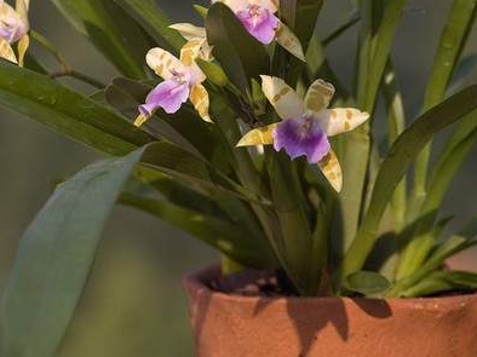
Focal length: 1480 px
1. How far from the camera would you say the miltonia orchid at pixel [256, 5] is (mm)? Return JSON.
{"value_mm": 517}
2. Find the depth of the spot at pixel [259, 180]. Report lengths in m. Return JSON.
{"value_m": 0.561}
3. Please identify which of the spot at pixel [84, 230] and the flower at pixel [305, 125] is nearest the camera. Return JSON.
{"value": "spot at pixel [84, 230]"}
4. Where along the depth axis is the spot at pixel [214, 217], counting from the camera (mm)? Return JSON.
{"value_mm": 616}
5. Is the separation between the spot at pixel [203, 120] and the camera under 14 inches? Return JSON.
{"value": false}
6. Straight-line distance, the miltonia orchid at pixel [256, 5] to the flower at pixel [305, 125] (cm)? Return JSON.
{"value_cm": 4.5}
